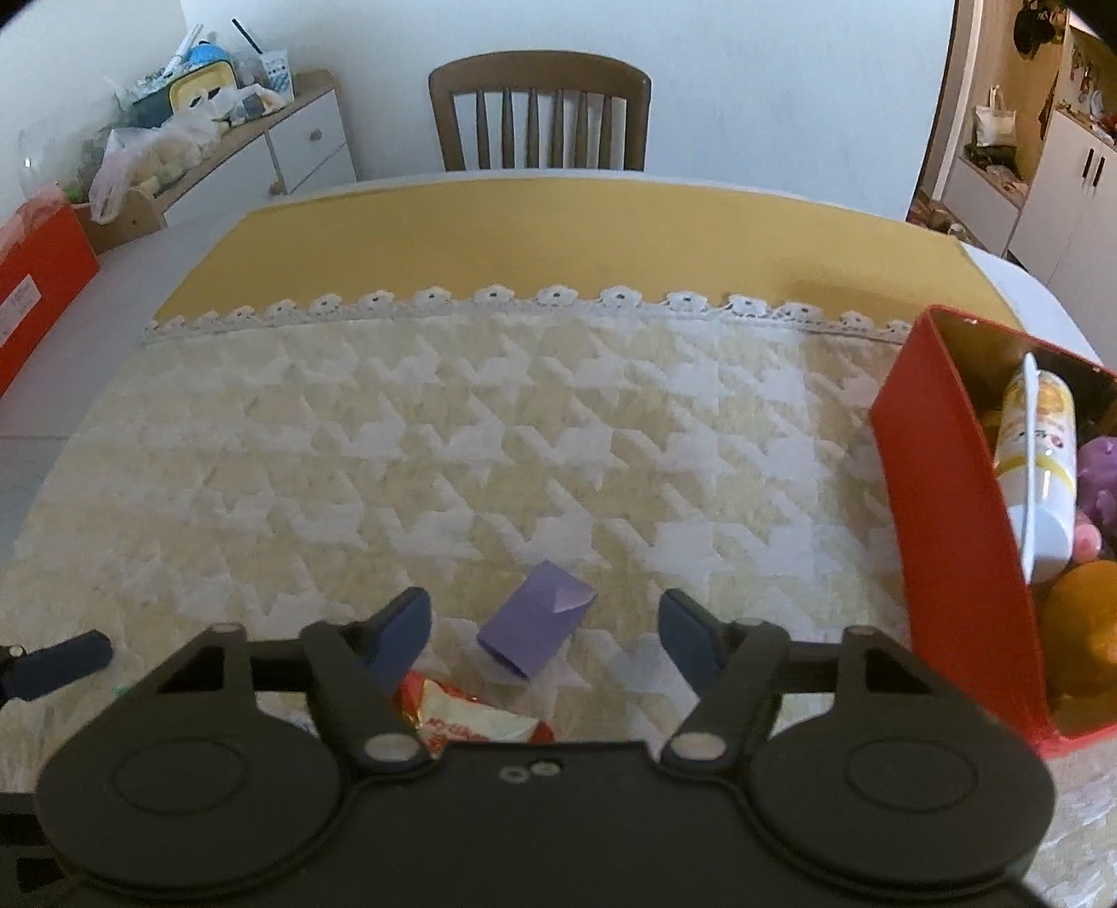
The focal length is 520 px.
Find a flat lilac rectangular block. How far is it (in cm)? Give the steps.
Location: (536, 620)
Opposite edges: (499, 664), (574, 576)
Span in pixels = sqrt((574 - 499)^2 + (664 - 576)^2) = 116 px
Actual span: about 3.8 cm
Distance from the camera = focal length * actual span / span in pixels = 520 * 3.8 / 116 = 17.0 cm
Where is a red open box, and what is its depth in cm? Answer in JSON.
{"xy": [950, 503], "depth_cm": 14.3}
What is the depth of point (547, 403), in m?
0.228
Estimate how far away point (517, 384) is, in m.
0.236
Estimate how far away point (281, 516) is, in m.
0.201
